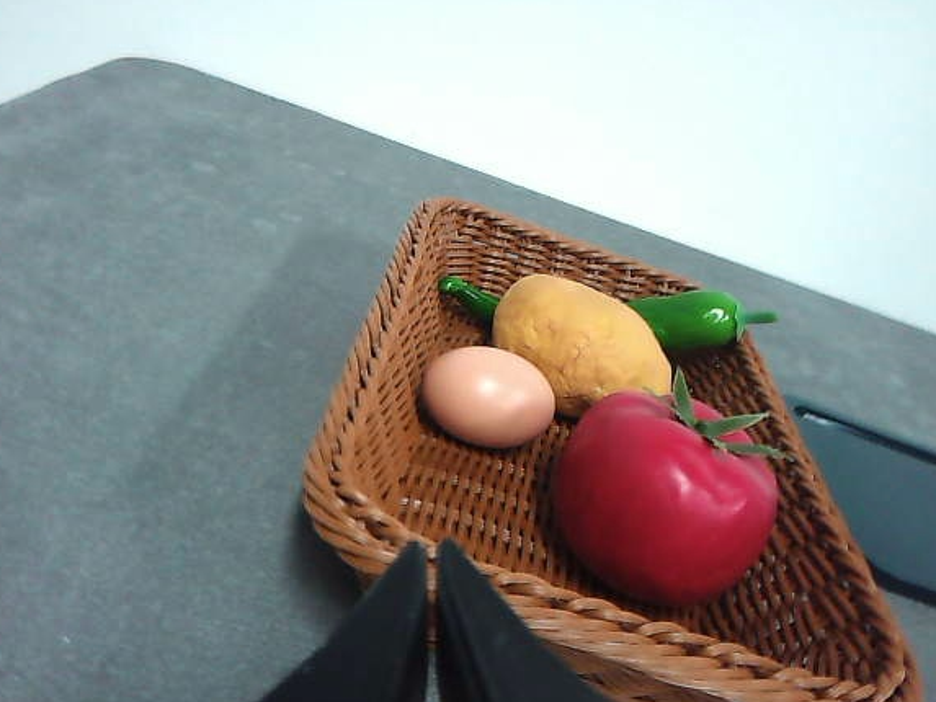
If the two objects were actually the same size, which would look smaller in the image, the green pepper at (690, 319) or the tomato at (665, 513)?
the green pepper
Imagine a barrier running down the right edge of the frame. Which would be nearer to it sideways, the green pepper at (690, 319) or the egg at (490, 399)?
the green pepper
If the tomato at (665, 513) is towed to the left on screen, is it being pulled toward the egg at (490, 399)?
yes
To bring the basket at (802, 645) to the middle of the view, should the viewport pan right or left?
right
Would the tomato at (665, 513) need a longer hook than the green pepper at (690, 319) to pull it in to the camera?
no
